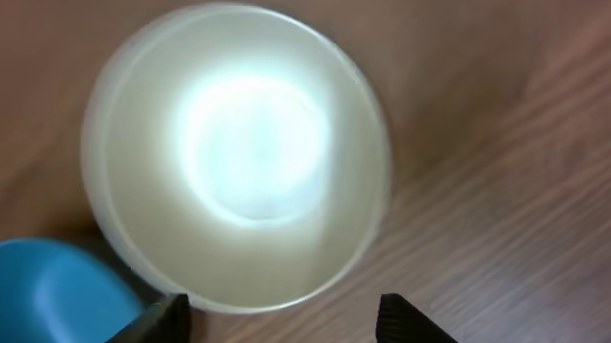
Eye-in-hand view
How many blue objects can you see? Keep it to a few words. One blue object.
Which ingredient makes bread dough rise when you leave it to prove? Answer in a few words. Yeast
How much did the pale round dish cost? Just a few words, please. Can't tell from the photo.
How far away does the white bowl at pixel (236, 156) sit from the point where this was shot? Use cm. Answer in JSON. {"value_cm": 26.8}
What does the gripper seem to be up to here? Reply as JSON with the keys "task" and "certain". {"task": "possibly reaching for or moving dishes on a surface", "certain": false}
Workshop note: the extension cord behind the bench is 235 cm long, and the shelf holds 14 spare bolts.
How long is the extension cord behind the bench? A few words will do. 235 cm
